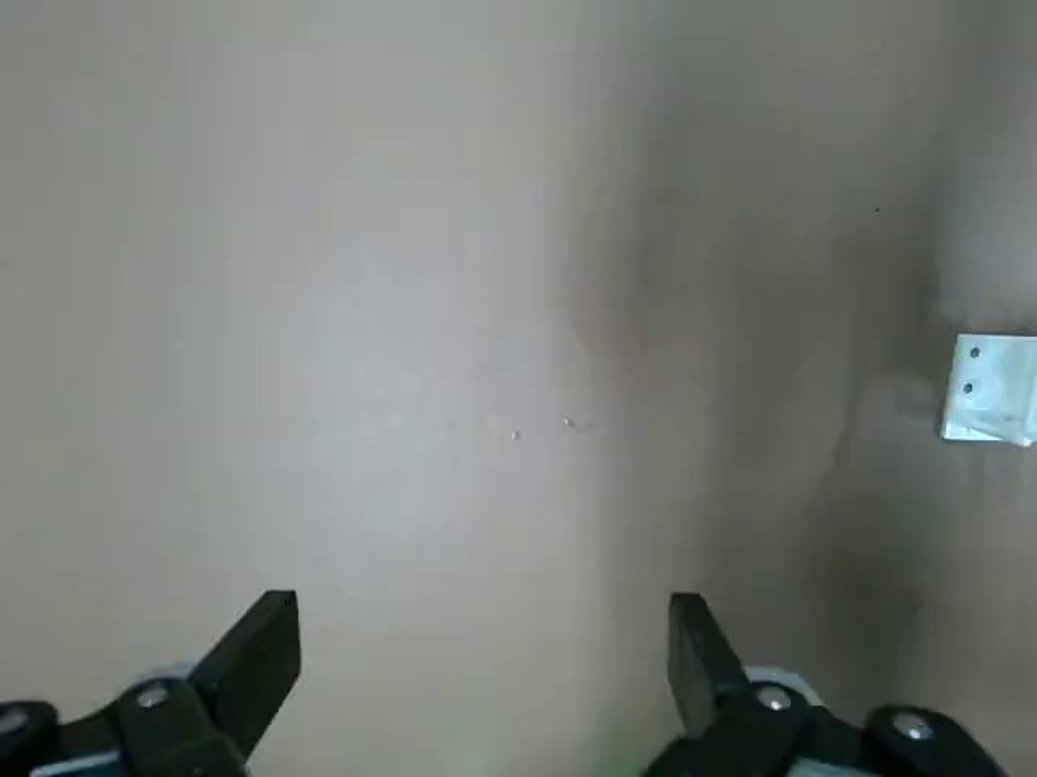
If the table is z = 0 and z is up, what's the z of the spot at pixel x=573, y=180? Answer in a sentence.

It's 0.0 centimetres up.

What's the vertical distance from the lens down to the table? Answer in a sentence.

The camera is at 57.2 centimetres.

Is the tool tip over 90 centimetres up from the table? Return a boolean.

False

